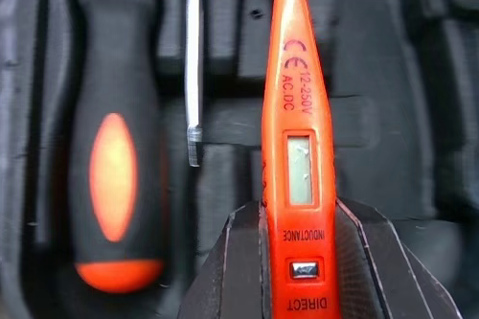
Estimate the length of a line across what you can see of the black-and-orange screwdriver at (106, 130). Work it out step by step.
Real span ≈ 2.3 cm
Endpoints: (73, 131), (159, 129)
Span in pixels = √((159 − 73)² + (131 − 129)²) = 86 px
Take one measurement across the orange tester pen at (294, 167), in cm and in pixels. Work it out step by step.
Real span ≈ 1.7 cm
Endpoints: (264, 169), (333, 165)
Span in pixels = √((333 − 264)² + (169 − 165)²) = 69 px
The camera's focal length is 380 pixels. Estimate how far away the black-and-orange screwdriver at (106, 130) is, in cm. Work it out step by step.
Distance = focal length × real span ÷ span in pixels = 380 × 2.3 ÷ 86 = 10.2 cm
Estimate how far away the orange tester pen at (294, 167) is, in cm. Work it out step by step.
Distance = focal length × real span ÷ span in pixels = 380 × 1.7 ÷ 69 = 9.4 cm
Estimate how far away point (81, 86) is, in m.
0.107
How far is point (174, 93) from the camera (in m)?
0.121
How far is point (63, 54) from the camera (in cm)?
10.7
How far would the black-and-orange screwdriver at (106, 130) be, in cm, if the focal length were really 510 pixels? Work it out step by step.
Distance = focal length × real span ÷ span in pixels = 510 × 2.3 ÷ 86 = 13.6 cm
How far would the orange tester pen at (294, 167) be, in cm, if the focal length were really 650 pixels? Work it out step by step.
Distance = focal length × real span ÷ span in pixels = 650 × 1.7 ÷ 69 = 16.0 cm
